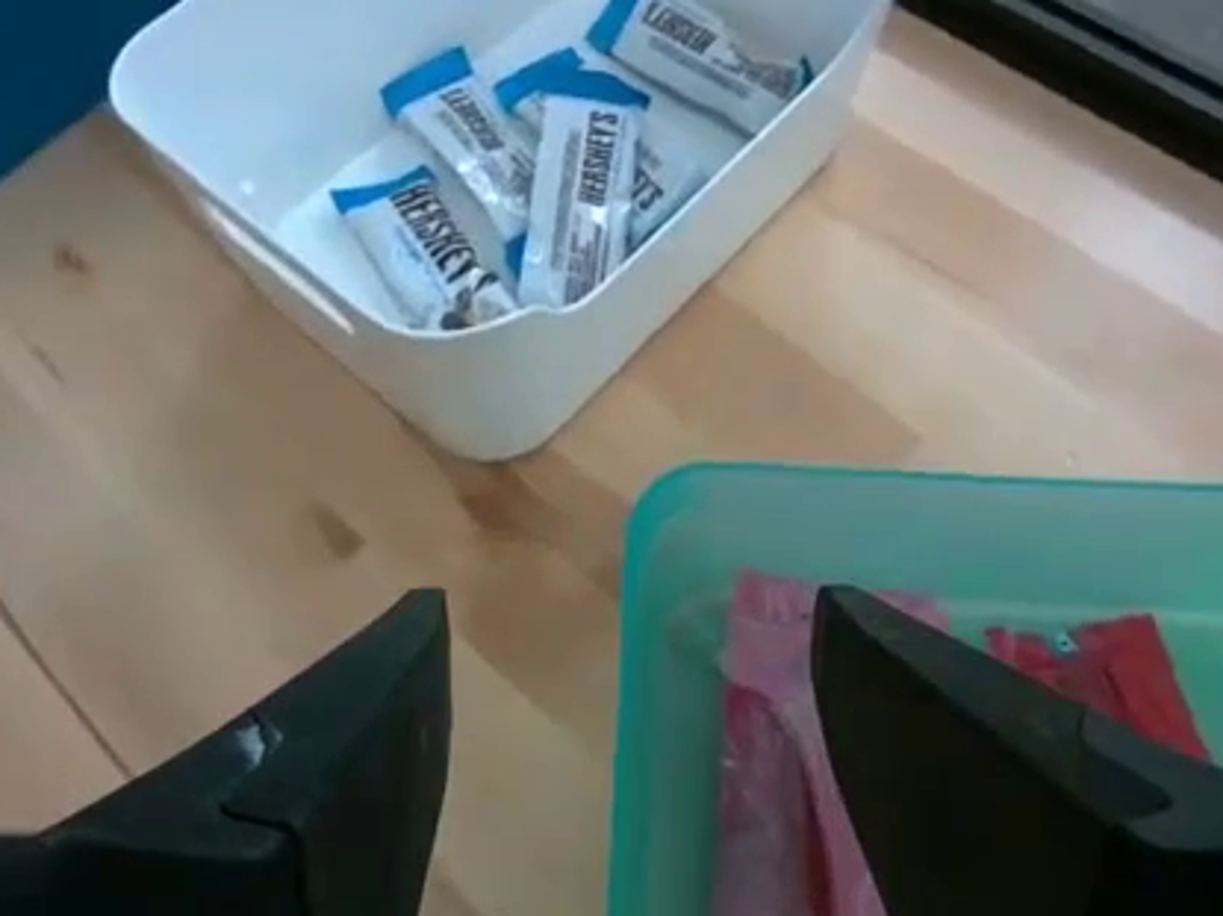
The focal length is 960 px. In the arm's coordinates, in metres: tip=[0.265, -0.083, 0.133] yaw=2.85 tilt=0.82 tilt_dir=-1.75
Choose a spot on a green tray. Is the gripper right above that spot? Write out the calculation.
Green tray: at (1015, 528)
Spot straight below the gripper: (675, 806)
Offset right in the picture ≈ 0.078 m
Offset up in the picture ≈ 0.053 m
Picture right, in the arm's axes = (cos(yaw), sin(yaw)) = (cos(2.85), sin(2.85)) = (-0.958, 0.287)
Picture up, in the arm's axes = (-sin(yaw), cos(yaw)) = (-0.287, -0.958)
Move = offset right * picture right + offset up * picture up = 0.078 * (-0.958, 0.287) + 0.053 * (-0.287, -0.958) = (-0.090, -0.028) m
New position = tip + move = (0.265, -0.083) + (-0.090, -0.028) = (0.175, -0.111) m
Distance to move = sqrt((-0.090)^2 + (-0.028)^2) = 0.094 m
Lined up (within 0.02 m)? 0.094 >= 0.02, so no
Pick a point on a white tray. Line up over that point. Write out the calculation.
White tray: at (511, 396)
Spot straight below the gripper: (675, 806)
Offset right in the picture ≈ -0.038 m
Offset up in the picture ≈ 0.095 m
Picture right, in the arm's axes = (cos(yaw), sin(yaw)) = (cos(2.85), sin(2.85)) = (-0.958, 0.287)
Picture up, in the arm's axes = (-sin(yaw), cos(yaw)) = (-0.287, -0.958)
Move = offset right * picture right + offset up * picture up = -0.038 * (-0.958, 0.287) + 0.095 * (-0.287, -0.958) = (0.009, -0.102) m
New position = tip + move = (0.265, -0.083) + (0.009, -0.102) = (0.274, -0.185) m
Distance to move = sqrt(0.009^2 + (-0.102)^2) = 0.102 m
Lined up already (within 0.02 m)? 0.102 >= 0.02, so no
